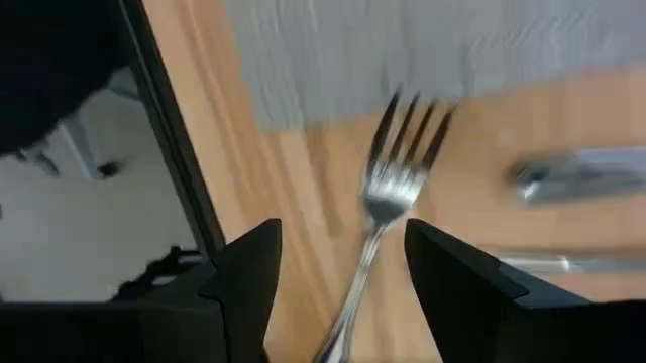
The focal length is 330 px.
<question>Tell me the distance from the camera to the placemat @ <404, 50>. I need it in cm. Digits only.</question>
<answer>14.1</answer>
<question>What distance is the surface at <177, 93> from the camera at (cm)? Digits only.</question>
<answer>18.0</answer>
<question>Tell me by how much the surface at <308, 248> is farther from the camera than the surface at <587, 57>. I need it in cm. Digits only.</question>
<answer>6.5</answer>
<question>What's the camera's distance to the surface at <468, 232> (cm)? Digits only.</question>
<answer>16.1</answer>
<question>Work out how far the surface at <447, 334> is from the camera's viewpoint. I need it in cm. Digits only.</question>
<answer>8.1</answer>
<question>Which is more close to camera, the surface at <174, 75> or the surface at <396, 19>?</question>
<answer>surface at <396, 19></answer>
